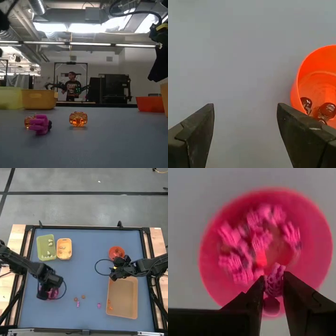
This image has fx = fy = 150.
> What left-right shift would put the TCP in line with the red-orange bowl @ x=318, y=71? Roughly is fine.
Right by 4 inches.
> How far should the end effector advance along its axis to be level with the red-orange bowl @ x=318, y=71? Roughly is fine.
Approximately 4 inches.
